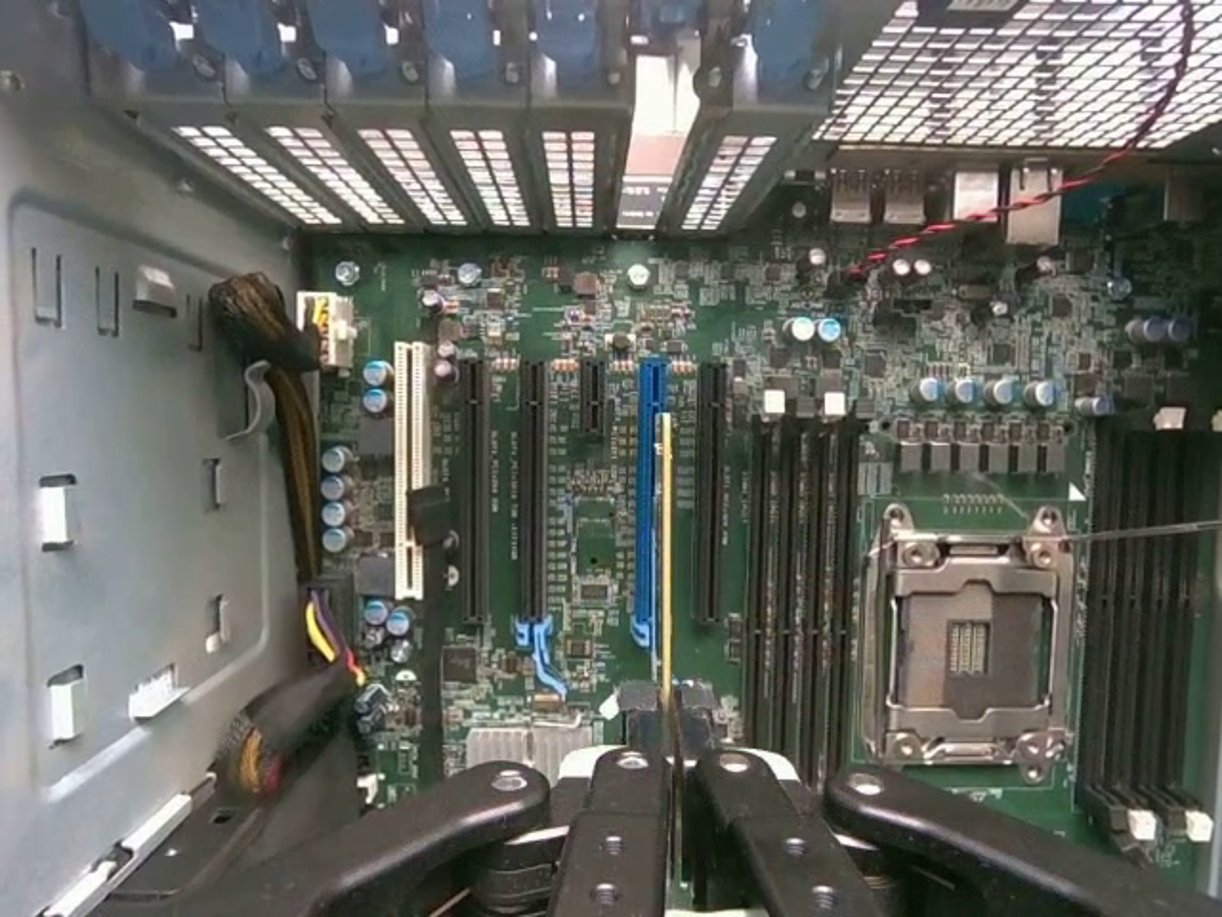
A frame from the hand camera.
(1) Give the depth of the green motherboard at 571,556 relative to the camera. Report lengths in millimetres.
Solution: About 267 mm.
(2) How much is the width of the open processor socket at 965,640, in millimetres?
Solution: About 77 mm.
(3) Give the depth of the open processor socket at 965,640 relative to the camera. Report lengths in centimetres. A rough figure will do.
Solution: About 27 cm.
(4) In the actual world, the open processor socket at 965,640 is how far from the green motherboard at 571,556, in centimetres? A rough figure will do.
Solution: About 15 cm.
